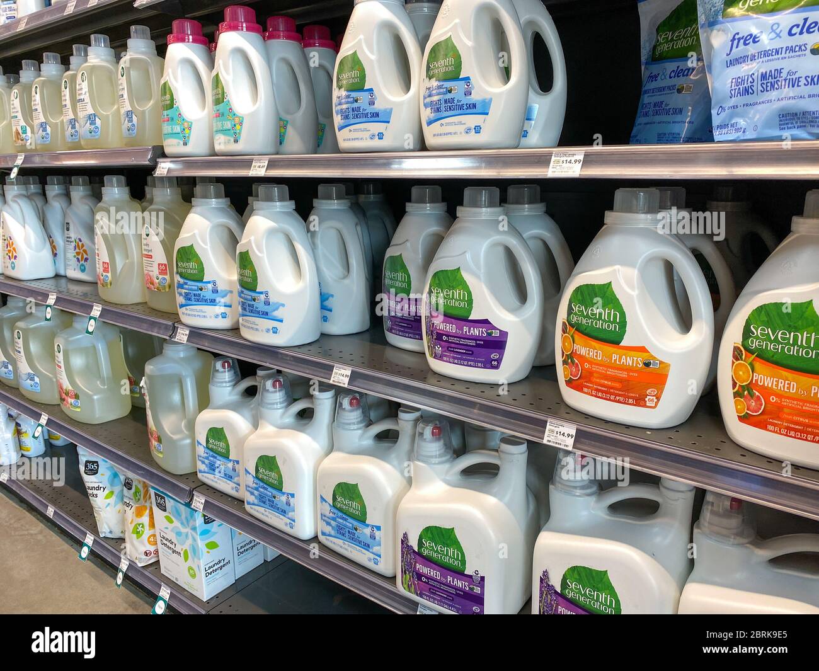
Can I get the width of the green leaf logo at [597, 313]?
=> That'd be about 2.5 inches.
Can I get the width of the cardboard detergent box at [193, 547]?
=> That'd be about 6.4 inches.
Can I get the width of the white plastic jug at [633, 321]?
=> That'd be about 7.3 inches.
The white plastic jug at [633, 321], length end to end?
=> About 11.1 inches.
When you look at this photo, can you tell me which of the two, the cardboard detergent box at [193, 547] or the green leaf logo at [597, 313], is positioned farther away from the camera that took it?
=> The more distant is the cardboard detergent box.
